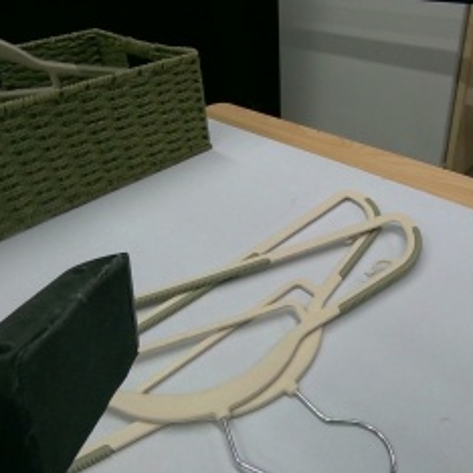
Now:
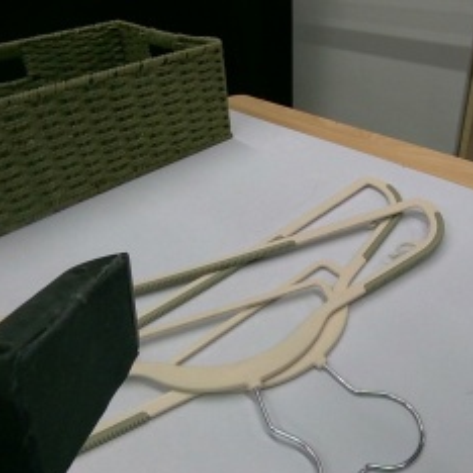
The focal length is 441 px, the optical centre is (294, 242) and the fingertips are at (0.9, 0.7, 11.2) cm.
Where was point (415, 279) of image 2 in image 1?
[391, 299]
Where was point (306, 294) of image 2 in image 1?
[279, 315]
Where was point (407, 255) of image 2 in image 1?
[383, 273]
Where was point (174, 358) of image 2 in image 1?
[141, 386]
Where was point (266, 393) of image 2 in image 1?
[234, 423]
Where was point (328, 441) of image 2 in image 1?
out of view
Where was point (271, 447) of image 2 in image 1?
out of view
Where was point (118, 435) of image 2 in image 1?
[79, 470]
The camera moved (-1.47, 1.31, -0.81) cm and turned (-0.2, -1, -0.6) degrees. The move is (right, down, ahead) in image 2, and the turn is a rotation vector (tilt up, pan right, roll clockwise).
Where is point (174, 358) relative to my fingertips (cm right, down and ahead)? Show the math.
Same point in image 1: (141, 386)
Lens distortion: small
With the camera's turn undone = (141, 386) rotated by (0.2, 1, 0.6) degrees = (148, 382)
Parallax in x = 148 - 174 = -26 px
Pixels from centre = 148 - 294 = -146 px
Depth = (focal length × move right - pixels from centre × move ahead) / parallax = (441 × (-1.47) - (-146) × (-0.81)) / (-26) = (-648.27 - 118.26) / (-26) = -766.53 / (-26) = 29.5 cm
Right of the camera = (x - centre x) × depth / focal length = (174 - 294) × 29.5 / 441 = -8.0 cm
Down from the camera = (y - centre y) × depth / focal length = (358 - 242) × 29.5 / 441 = 7.8 cm
Offset = (right, down, depth) - fingertips = (-8.0, 7.8, 29.5) - (0.9, 0.7, 11.2) = (-8.9, 7.1, 18.3) cm
Between the fingers? no
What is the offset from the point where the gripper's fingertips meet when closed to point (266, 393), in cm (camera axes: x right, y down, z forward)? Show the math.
Same point in image 1: (234, 423)
Lens distortion: small
With the camera's turn undone = (234, 423) rotated by (0.2, 1, 0.6) degrees = (240, 420)
Parallax in y = 420 - 393 = 27 px
Pixels from centre = 420 - 242 = 178 px
Depth = (focal length × move down - pixels from centre × move ahead) / parallax = (441 × 1.31 - 178 × (-0.81)) / 27 = (577.71 - (-144.18)) / 27 = 721.89 / 27 = 26.7 cm
Right of the camera = (x - centre x) × depth / focal length = (266 - 294) × 26.7 / 441 = -1.7 cm
Down from the camera = (y - centre y) × depth / focal length = (393 - 242) × 26.7 / 441 = 9.1 cm
Offset = (right, down, depth) - fingertips = (-1.7, 9.1, 26.7) - (0.9, 0.7, 11.2) = (-2.6, 8.4, 15.5) cm
Between the fingers? no
